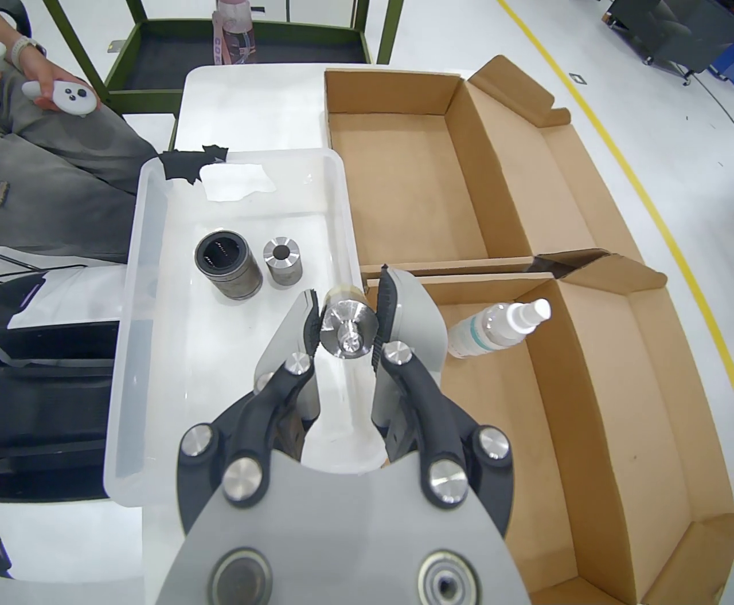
The spot at pixel x=645, y=215 is how far from the camera?
1. 6.338 metres 2. 1.342 metres 3. 13.775 metres 4. 2.916 metres
2
camera to the spot at pixel x=597, y=451 longer than camera to the spot at pixel x=490, y=525?
1. Yes 2. No
1
How far is the spot at pixel x=635, y=69 beyond the spot at pixel x=526, y=564 as seen from the camera?
1. 1.773 metres 2. 2.529 metres
1
How far does the spot at pixel x=503, y=247 lie from the point of view of this shot?
1. 0.167 metres 2. 0.342 metres
2
What is the true 3D distance from the spot at pixel x=109, y=164 to the spot at pixel x=503, y=247?
1. 0.741 metres 2. 3.115 metres 3. 1.520 metres
1
Next, the distance between the spot at pixel x=635, y=69 and the spot at pixel x=597, y=451.
1. 2.391 metres 2. 5.009 metres 3. 1.652 metres 4. 3.461 metres
4
